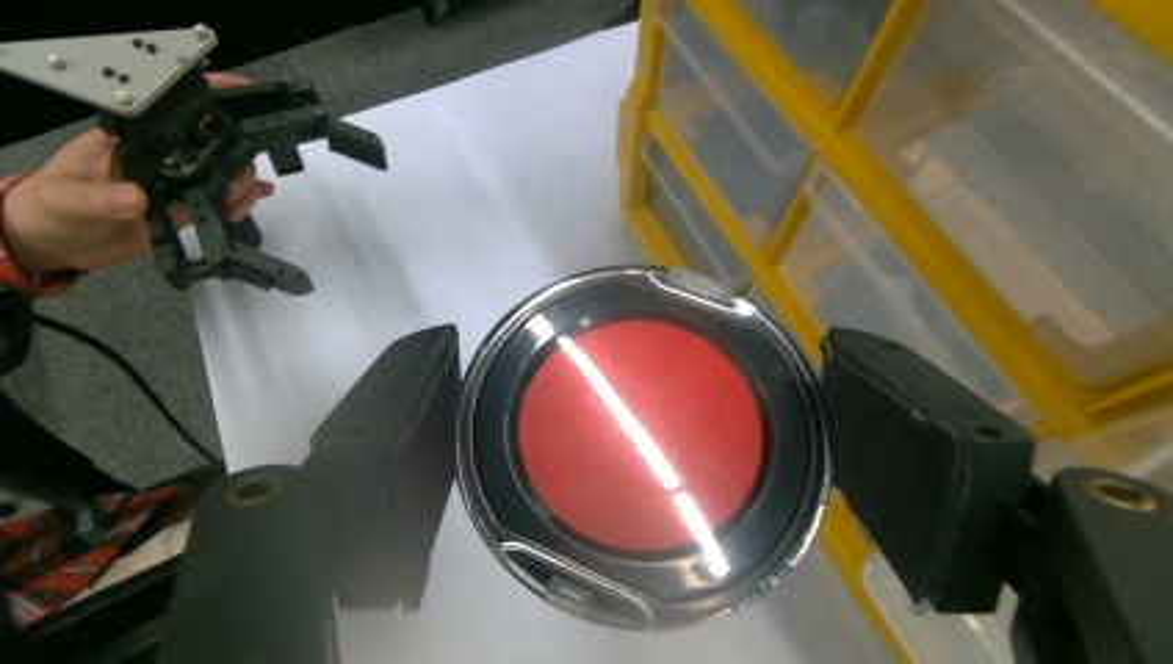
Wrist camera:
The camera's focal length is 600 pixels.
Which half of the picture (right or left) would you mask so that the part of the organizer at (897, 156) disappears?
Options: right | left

right

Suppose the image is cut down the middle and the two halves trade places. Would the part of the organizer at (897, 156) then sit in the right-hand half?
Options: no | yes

no

